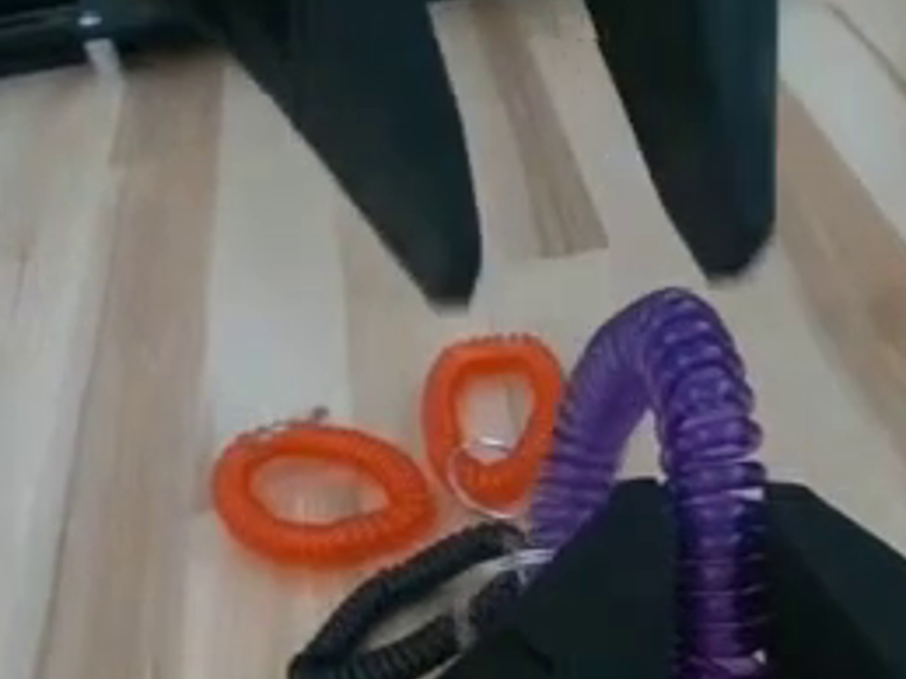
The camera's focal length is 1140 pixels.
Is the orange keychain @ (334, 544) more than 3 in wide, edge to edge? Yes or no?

No

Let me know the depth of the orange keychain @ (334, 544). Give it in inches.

11.3 in

